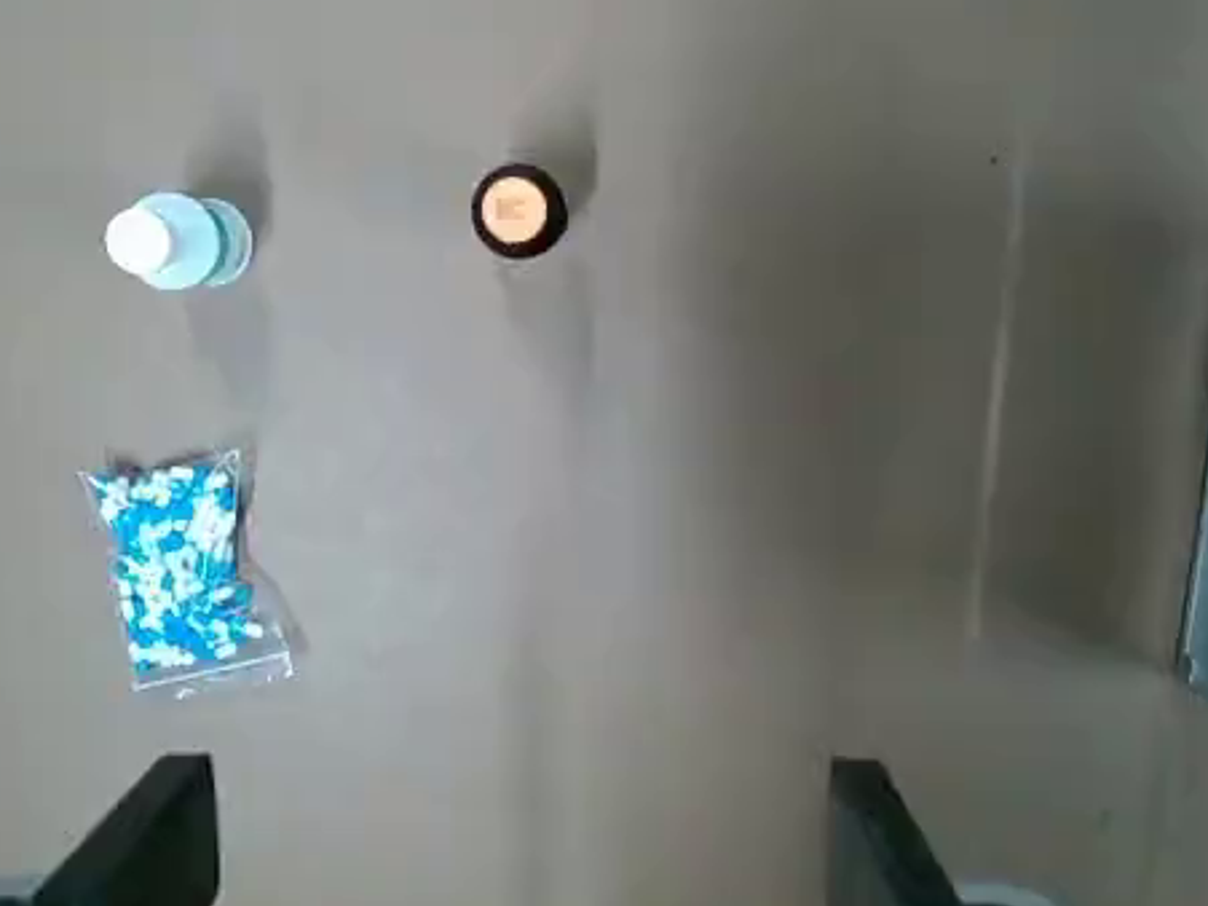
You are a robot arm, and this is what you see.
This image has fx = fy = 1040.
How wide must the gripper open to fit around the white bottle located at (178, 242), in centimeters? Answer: 4.4 cm
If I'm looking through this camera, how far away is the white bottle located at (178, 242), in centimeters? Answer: 47.2 cm
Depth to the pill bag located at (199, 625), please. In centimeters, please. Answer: 58.6 cm
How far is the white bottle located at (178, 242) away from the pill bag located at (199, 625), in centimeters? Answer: 22.8 cm
